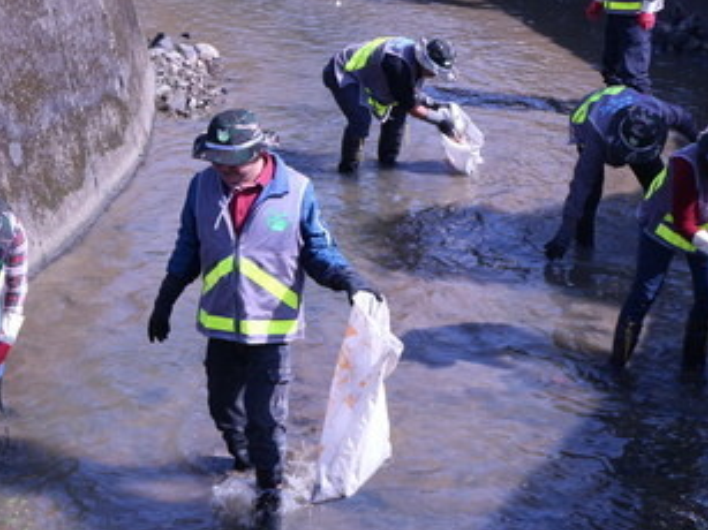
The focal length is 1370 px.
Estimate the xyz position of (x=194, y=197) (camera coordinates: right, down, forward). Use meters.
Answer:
(-0.68, -0.29, 5.85)

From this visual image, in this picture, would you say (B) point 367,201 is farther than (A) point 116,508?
Yes

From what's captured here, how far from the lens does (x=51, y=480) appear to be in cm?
648

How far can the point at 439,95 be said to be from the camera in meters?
12.2

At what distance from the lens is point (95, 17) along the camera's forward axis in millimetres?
9700

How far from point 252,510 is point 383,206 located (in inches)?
161

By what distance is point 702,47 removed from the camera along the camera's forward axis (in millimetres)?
13776

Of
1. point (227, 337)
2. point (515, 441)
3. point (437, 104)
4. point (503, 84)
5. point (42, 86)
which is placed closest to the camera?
point (227, 337)

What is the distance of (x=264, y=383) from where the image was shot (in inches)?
233

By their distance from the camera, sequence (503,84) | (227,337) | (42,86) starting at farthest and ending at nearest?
(503,84), (42,86), (227,337)

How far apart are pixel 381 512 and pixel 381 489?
0.20 m

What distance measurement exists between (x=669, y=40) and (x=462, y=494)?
8574 mm

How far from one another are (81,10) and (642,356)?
4.49 metres

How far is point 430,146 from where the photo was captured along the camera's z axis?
1112 cm

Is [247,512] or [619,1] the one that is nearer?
[247,512]

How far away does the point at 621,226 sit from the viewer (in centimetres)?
971

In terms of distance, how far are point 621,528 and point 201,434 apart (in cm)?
207

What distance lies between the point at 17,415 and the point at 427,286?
288cm

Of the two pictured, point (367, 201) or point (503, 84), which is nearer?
point (367, 201)

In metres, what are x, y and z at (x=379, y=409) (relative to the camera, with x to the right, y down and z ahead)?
(0.11, 0.61, 5.84)

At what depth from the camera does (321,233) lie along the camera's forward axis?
5879 mm

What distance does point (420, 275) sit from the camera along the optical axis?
8886 mm

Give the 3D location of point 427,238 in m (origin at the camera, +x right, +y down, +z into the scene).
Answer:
(0.50, -0.18, 9.46)
